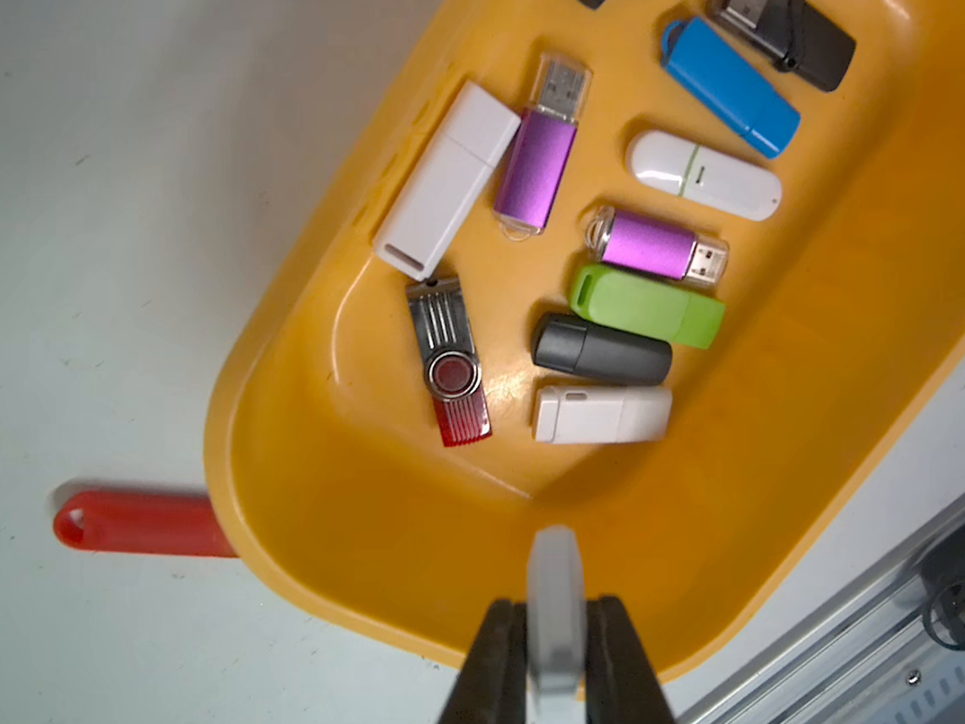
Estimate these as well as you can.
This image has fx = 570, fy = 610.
[request] How much does the whitish usb flash drive near (444,187) measure along its longest side?
[reply] 0.054 metres
[request] Teleop here, how wide is the whitish usb flash drive near (444,187) so I can set the jaws?
[reply] 0.019 metres
[request] Give me the depth of the red drive near (438,311).
[reply] 0.174 metres
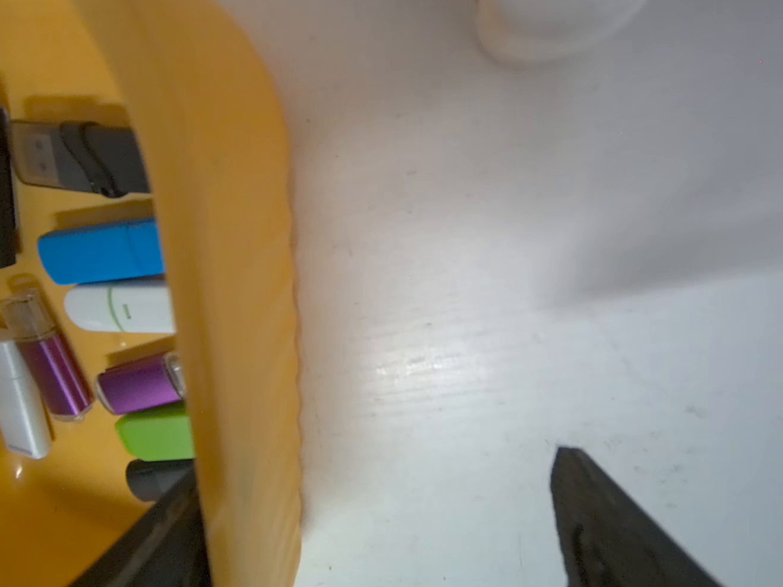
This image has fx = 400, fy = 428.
[request] How much does the purple drive near (42,344) measure along its longest side?
[reply] 0.051 metres
[request] Teleop here, how wide is the purple drive near (42,344) so I can set the jaws?
[reply] 0.018 metres
[request] Give me the depth of the purple drive near (42,344).
[reply] 0.150 metres
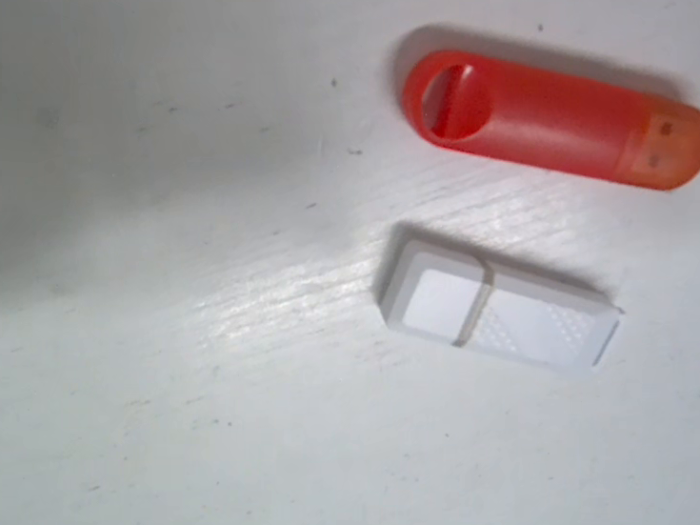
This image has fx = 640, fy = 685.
[request] Teleop here, how wide is the pale white flash drive near (455,299) so I can set the jaws?
[reply] 0.018 metres
[request] Give me the depth of the pale white flash drive near (455,299).
[reply] 0.133 metres
